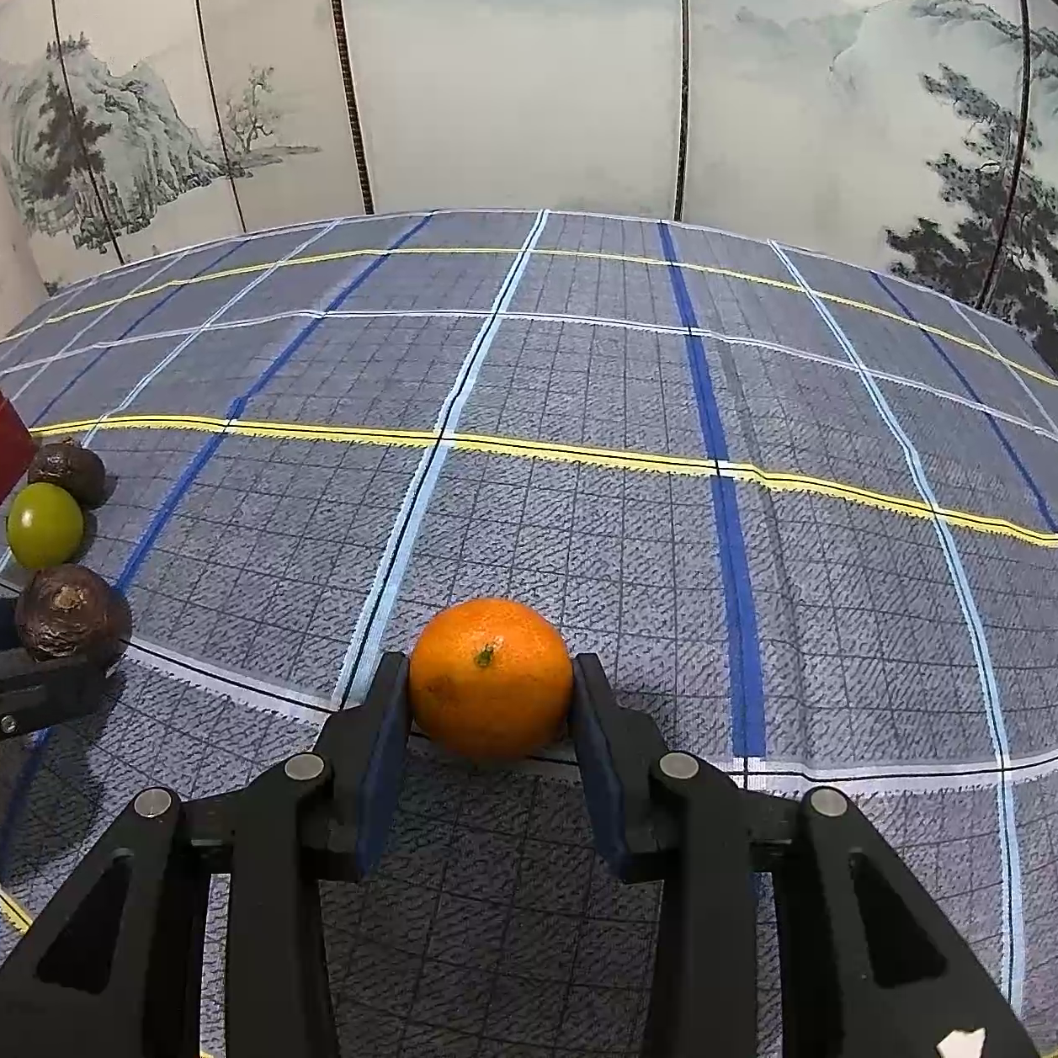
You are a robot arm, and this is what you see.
Prompt: Would the wrinkled brown fruit at 67,611 be cut away before the middle if you cropped the photo bit by bit from its right side?
Response: no

Prompt: Suppose another picture is butted against this photo's right edge. Is the wrinkled brown fruit at 67,611 nearer that shared border than the opposite edge?
Response: no

